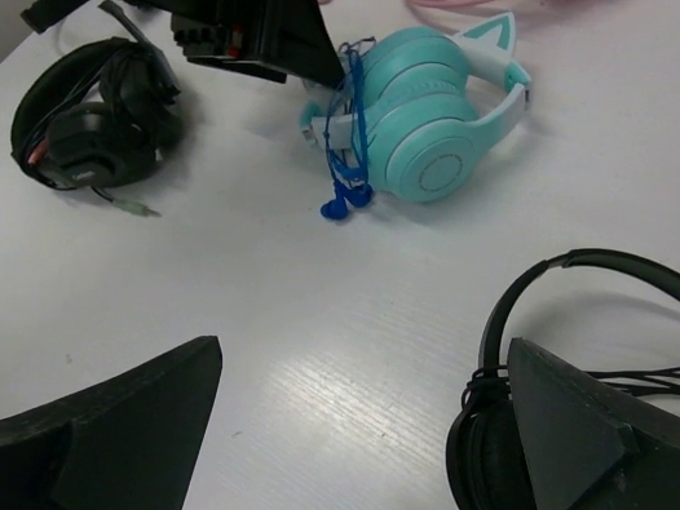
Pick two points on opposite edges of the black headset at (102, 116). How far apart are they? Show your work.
True size ≈ 15.8 cm
Endpoints: (45, 183), (159, 51)
Apparent size = √((159 − 45)² + (183 − 51)²) = 174 px
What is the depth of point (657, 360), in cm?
29.8
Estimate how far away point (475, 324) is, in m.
0.334
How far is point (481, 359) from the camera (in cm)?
28.2
